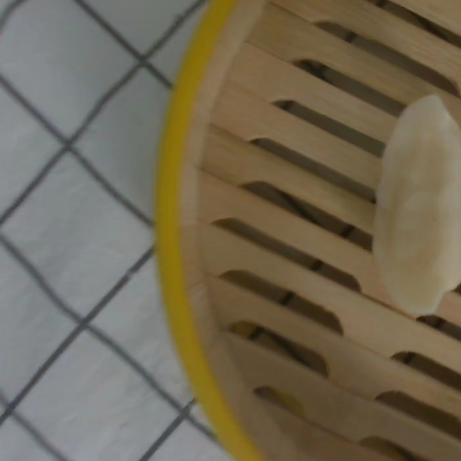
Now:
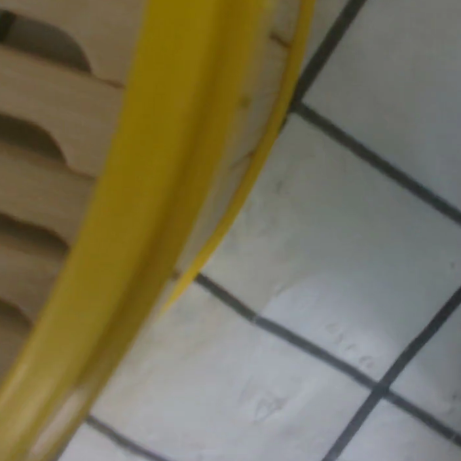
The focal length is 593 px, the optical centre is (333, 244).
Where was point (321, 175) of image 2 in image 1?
out of view
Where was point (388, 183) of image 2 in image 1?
out of view
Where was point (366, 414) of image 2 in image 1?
out of view
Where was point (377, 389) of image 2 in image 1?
out of view
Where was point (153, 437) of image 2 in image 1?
out of view
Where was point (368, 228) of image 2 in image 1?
out of view
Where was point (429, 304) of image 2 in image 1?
out of view
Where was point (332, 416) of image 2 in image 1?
out of view
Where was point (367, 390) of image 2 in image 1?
out of view
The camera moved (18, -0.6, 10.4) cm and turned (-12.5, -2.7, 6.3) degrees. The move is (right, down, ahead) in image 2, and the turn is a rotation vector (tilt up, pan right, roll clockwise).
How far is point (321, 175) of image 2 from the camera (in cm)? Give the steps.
Same point in image 1: out of view, so can't triangulate
Depth ≈ 11.8 cm
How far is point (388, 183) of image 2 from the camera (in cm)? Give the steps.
Same point in image 1: out of view, so can't triangulate
Depth ≈ 11.8 cm
